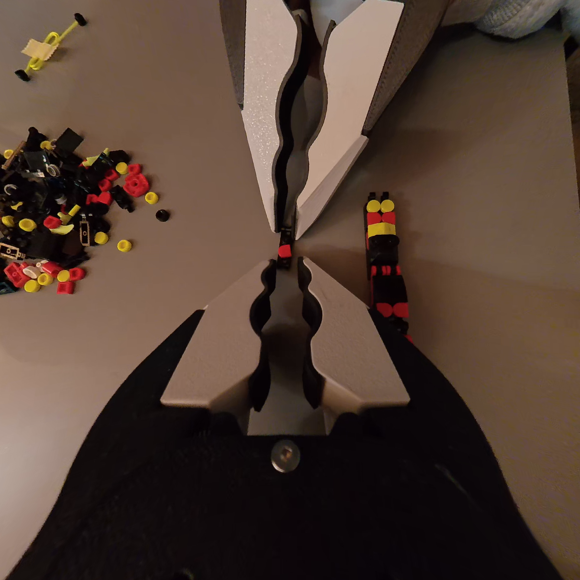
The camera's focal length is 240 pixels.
Question: By what amount is pixel (144, 0) deeper than pixel (346, 103)? Give it in centimeters.
Answer: 10 centimeters

Question: pixel (513, 351) vs pixel (363, 115), which is further away
Answer: pixel (513, 351)

Question: Pixel (559, 439) is how far from the camera? Give it in centimeters.
Answer: 13 centimeters

Question: Depth reading at pixel (166, 364)? Give it in centimeters.
Answer: 7 centimeters

